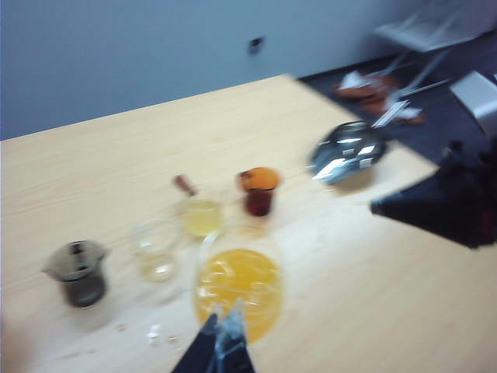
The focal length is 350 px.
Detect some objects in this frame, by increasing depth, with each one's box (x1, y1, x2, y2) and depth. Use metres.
1. dark liquid cup: [62, 265, 106, 308]; 0.416 m
2. small glass cup: [132, 219, 180, 281]; 0.520 m
3. small glass cup: [182, 186, 222, 237]; 0.521 m
4. dark liquid cup: [245, 190, 273, 216]; 0.558 m
5. small glass cup: [238, 167, 280, 217]; 0.559 m
6. white folding chair: [375, 0, 497, 97]; 2.983 m

